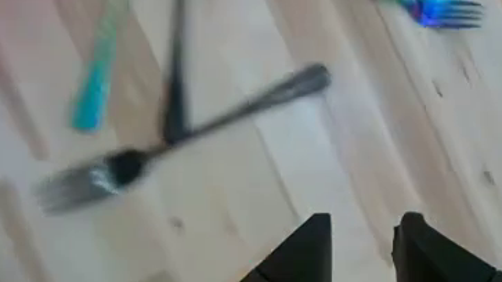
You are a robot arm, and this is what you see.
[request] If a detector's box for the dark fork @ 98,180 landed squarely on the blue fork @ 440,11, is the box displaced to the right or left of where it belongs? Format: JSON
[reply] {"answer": "right"}
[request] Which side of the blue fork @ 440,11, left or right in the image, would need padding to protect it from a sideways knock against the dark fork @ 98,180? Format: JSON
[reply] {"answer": "left"}
